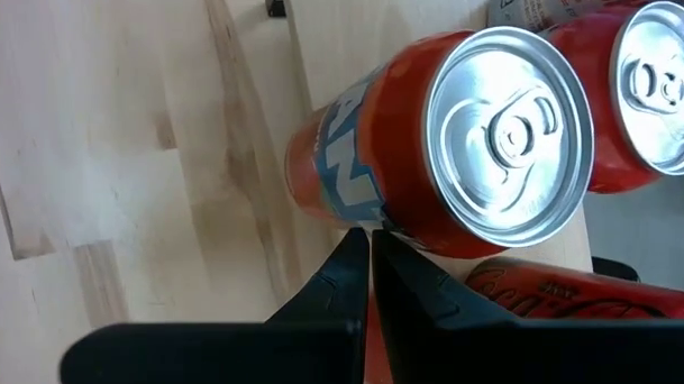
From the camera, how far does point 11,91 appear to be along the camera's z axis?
185 mm

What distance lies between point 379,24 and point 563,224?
161 mm

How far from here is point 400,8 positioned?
8.53 inches

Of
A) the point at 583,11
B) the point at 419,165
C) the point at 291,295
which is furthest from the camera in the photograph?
the point at 291,295

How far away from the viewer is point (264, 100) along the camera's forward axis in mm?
232

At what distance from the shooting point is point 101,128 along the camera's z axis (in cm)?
20.0

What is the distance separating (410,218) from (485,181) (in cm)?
2.1

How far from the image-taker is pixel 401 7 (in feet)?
0.712

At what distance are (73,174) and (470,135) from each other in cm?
20.5

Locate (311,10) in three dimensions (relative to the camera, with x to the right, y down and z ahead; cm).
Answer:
(-1.6, -9.9, 19.7)

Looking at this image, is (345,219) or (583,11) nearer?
(345,219)

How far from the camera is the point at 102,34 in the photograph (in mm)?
200

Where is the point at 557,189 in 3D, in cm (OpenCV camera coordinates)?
(5.8, -0.1, 9.7)

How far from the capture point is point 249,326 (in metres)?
0.036

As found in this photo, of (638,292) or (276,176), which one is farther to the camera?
(276,176)

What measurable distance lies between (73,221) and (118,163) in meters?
0.038

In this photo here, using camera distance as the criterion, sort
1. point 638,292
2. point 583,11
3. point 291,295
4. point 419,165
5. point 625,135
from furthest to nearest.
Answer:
point 291,295 > point 583,11 > point 638,292 > point 625,135 > point 419,165

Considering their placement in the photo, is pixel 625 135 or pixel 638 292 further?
pixel 638 292

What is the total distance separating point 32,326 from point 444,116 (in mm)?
228

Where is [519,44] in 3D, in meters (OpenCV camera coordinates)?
(0.045, -0.037, 0.091)

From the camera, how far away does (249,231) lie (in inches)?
9.00

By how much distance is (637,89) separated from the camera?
0.354 feet

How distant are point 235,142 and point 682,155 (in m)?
0.208
